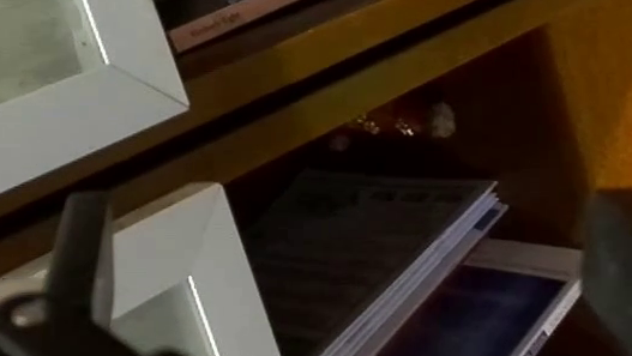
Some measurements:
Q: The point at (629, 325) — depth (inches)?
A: 6.2 inches
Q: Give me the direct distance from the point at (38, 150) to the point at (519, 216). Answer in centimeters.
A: 47.7 centimeters
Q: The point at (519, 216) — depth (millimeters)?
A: 663 millimeters
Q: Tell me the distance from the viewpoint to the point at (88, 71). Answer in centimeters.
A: 25.4 centimeters
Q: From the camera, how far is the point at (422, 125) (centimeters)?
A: 65.7 centimeters
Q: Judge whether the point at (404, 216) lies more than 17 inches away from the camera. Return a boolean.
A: True
